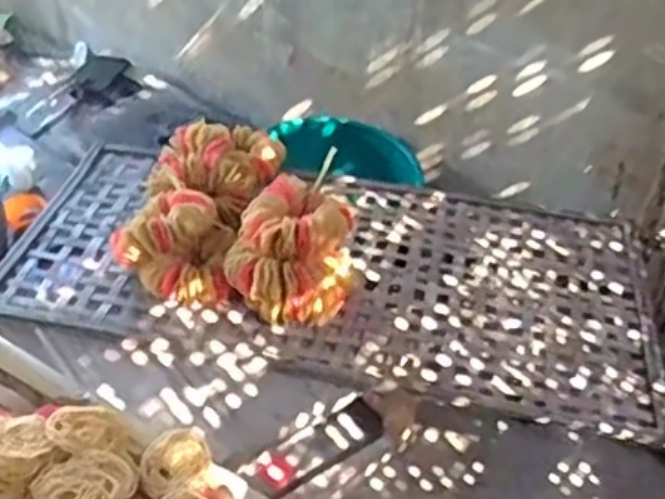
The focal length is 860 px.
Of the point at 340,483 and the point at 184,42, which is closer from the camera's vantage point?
the point at 340,483

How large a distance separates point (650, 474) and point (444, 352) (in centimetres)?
50.9

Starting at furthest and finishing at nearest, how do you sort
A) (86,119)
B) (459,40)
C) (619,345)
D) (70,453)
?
(86,119) > (459,40) > (619,345) > (70,453)

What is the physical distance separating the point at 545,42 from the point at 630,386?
780mm

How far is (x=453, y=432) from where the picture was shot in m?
1.766

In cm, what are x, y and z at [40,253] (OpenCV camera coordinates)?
(-57.9, 0.7, 169.7)

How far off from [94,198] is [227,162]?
32.1 cm

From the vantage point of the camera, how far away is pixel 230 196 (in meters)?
1.719

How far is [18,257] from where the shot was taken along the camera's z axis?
1.679m

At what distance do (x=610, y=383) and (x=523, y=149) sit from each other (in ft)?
2.481

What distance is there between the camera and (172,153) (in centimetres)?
178.9

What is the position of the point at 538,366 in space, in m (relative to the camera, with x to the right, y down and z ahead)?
(0.352, 0.200, 1.486)

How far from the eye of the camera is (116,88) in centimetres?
255.5

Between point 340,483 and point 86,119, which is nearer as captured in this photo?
point 340,483

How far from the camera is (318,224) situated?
1.454 m

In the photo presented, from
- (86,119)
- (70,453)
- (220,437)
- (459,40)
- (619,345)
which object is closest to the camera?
(70,453)

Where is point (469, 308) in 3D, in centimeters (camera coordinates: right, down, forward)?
(25.3, 10.8, 159.4)

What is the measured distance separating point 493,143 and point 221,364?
0.971m

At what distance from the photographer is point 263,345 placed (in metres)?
1.500

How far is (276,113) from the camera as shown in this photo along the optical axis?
2602mm

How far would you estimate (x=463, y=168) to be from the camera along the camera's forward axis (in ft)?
7.264

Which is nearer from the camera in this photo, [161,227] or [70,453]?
[70,453]

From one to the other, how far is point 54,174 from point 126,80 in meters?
0.381
